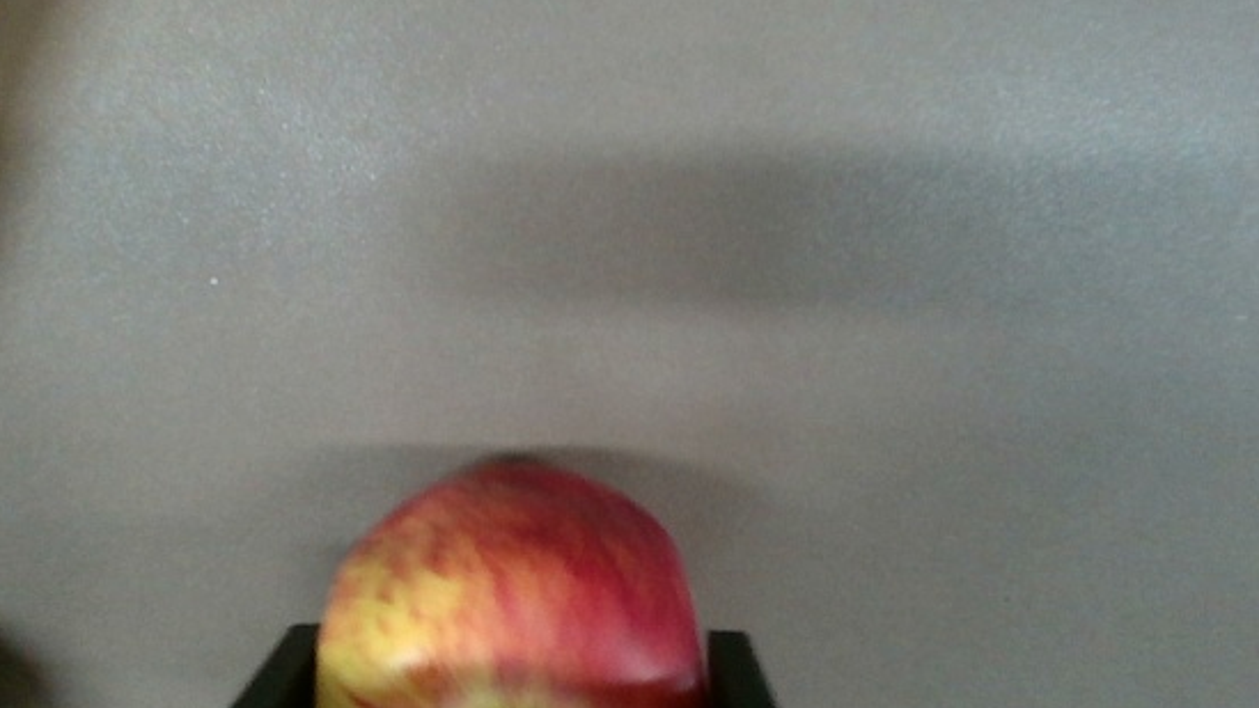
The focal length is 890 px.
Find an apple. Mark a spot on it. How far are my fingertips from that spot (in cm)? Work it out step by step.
Where the fingertips would meet: pixel (518, 698), depth ≈ 16.4 cm
Apple: pixel (512, 702), depth ≈ 12.8 cm
Forward = object depth − fingertip depth = 12.8 − 16.4 = -3.6 cm
Right of the fingertips ≈ 0.1 cm
Down from the fingertips ≈ -1.3 cm
Distance = √(forward² + right² + down²) = √((-3.6)² + 0.1² + (-1.3)²) = 3.8 cm
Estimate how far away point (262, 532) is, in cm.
18.8
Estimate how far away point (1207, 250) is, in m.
0.18
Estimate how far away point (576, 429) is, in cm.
18.4
